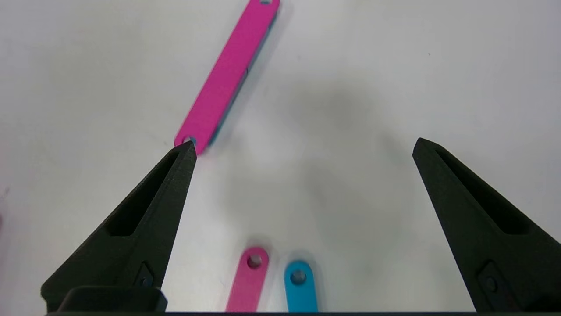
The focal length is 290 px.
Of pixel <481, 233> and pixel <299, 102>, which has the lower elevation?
Pixel <299, 102>.
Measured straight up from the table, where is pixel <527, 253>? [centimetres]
Around 11.4 centimetres.
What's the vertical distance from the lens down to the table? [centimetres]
Around 18.7 centimetres.
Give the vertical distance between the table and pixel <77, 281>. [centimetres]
Around 11.7 centimetres.
